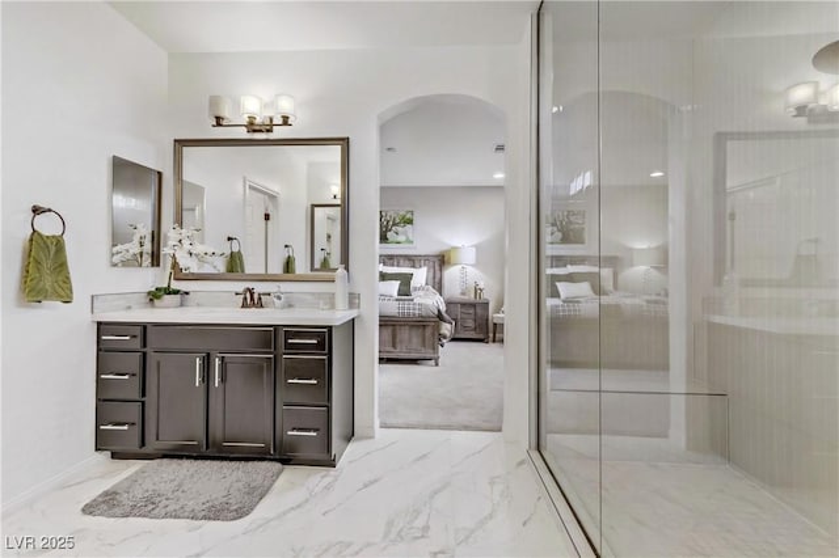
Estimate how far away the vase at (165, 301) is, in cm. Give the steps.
Endpoints: (151, 301), (182, 301)
True span ≈ 21.4 cm
Span in pixels = 182 - 151 = 31 px
Focal length ≈ 430 px
Depth = focal length * true span / span in pixels = 430 * 21.4 / 31 = 296.8 cm
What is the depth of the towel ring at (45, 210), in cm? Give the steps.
Endpoints: (30, 217), (66, 223)
True span ≈ 17.4 cm
Span in pixels = sqrt((66 - 30)^2 + (223 - 217)^2) = 36 px
Depth = focal length * true span / span in pixels = 430 * 17.4 / 36 = 207.8 cm
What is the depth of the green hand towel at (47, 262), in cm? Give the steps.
Endpoints: (39, 231), (39, 302)
True span ≈ 35.0 cm
Span in pixels = 302 - 231 = 71 px
Depth = focal length * true span / span in pixels = 430 * 35.0 / 71 = 212.0 cm
